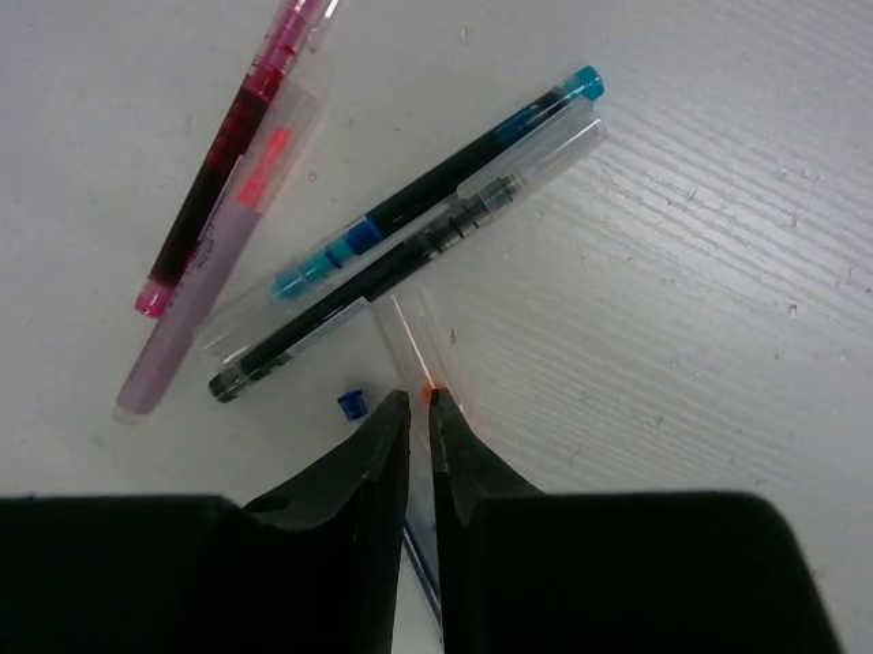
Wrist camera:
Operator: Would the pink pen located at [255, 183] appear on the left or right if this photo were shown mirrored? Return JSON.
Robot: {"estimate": "right"}
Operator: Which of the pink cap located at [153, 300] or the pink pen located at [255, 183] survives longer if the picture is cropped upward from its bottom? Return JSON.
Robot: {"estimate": "the pink pen"}
